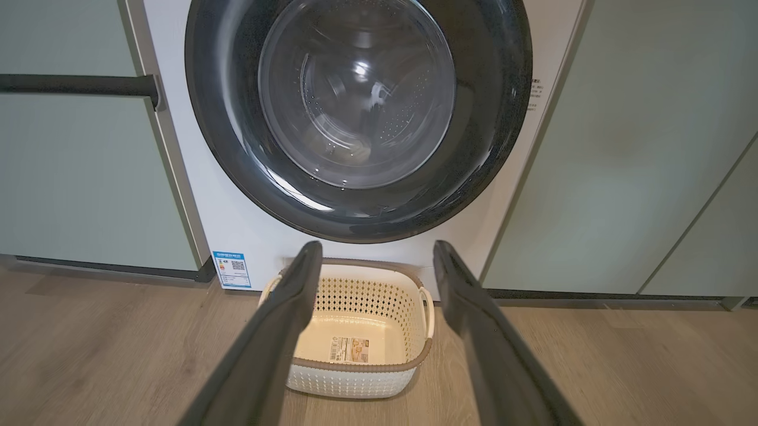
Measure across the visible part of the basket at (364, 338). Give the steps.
Actual size ≈ 25.1 cm
Edge pixels: (350, 397), (383, 263)
Apparent size = √((383 - 350)² + (397 - 263)²) = 138 px
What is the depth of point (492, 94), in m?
0.392
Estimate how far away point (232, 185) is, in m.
0.524
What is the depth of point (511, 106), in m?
0.395
